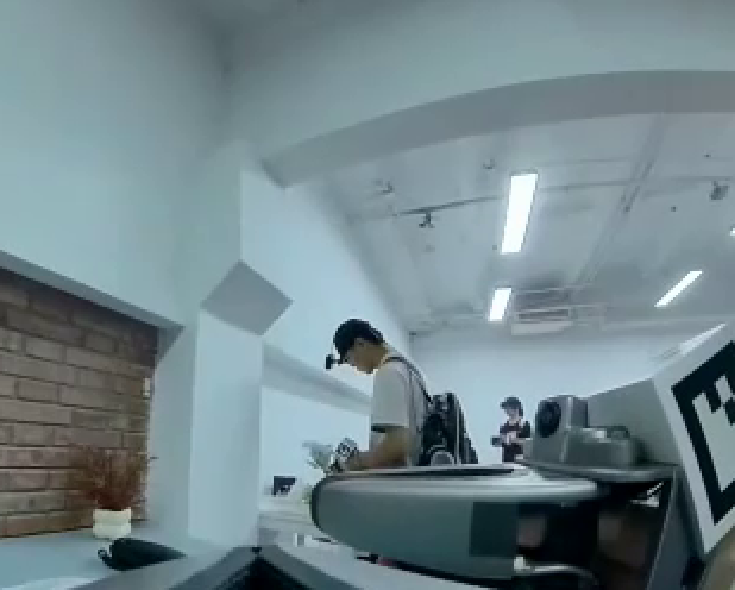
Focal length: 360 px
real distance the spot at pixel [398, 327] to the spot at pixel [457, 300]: 0.98 meters
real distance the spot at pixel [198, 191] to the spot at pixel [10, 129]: 0.73 meters
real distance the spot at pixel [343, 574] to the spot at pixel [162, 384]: 1.19 meters
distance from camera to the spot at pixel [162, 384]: 1.03 meters
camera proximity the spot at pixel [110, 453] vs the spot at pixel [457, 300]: The spot at pixel [110, 453]
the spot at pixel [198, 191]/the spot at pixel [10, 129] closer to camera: The spot at pixel [10, 129]
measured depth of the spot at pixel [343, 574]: 0.07 meters
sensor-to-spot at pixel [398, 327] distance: 5.33 meters
